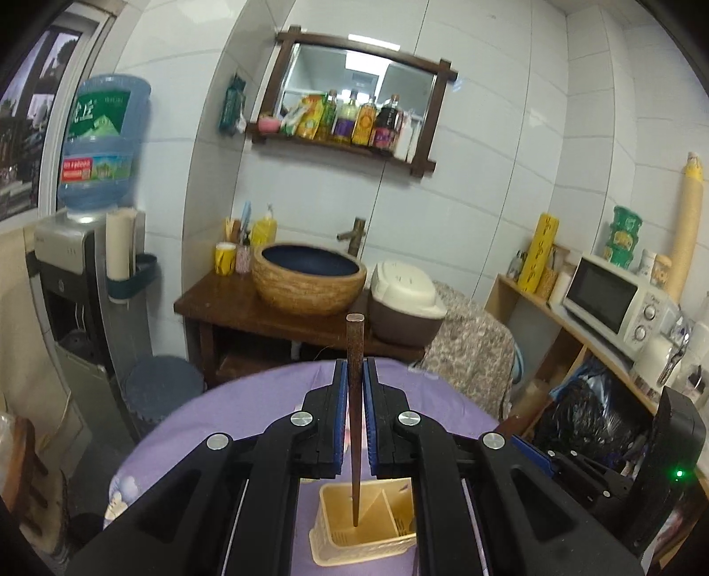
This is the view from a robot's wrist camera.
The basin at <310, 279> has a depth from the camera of 0.733 m.
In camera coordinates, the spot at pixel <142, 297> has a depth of 0.716 m.
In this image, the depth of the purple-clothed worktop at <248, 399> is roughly 0.463 m.
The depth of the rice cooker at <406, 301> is 0.716 m.
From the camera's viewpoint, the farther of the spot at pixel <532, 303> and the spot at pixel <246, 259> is the spot at pixel <532, 303>.
